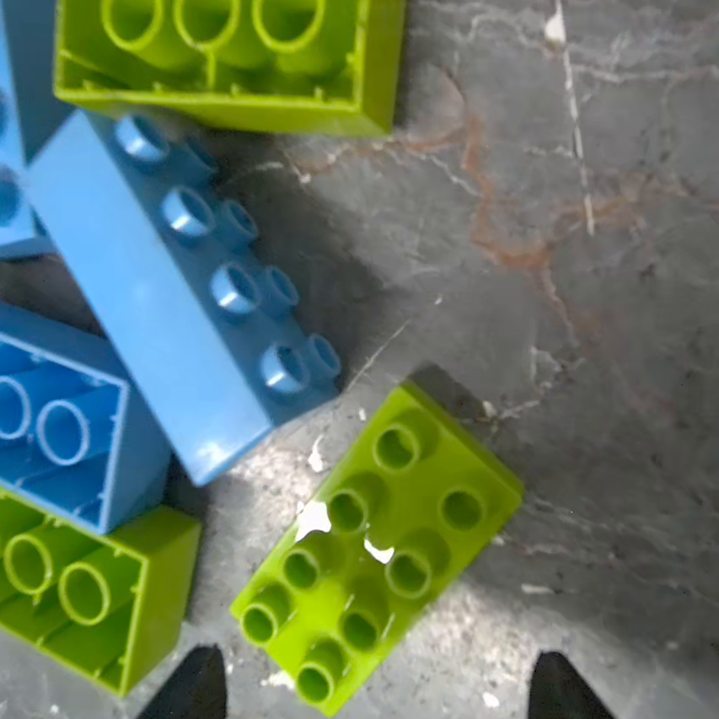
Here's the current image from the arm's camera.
Mirror this picture across its horizontal midline: is the blue brick @ (x=190, y=304) now left or right of centre?
=> left
A vertical partition drawn in the image halfway between the green lego @ (x=89, y=596) and the lime green studded plastic brick @ (x=415, y=501) splits the picture in two. Which part holds the lime green studded plastic brick @ (x=415, y=501): right or left?
=> right
Suppose something hits the blue brick @ (x=190, y=304) on the side next to the lime green studded plastic brick @ (x=415, y=501). Does the blue brick @ (x=190, y=304) move left or right in the image?
=> left
If this photo were placed immediately to the right of another photo, would the green lego @ (x=89, y=596) be closer to the join than to this photo's outer edge?
=> yes
Trimming the image upward from its lower edge, which of the green lego @ (x=89, y=596) or the blue brick @ (x=190, y=304) is the last to be trimmed off?
=> the blue brick
If this image were a map with north pointing down, which of the blue brick @ (x=190, y=304) or the green lego @ (x=89, y=596) would lie further north?
=> the green lego
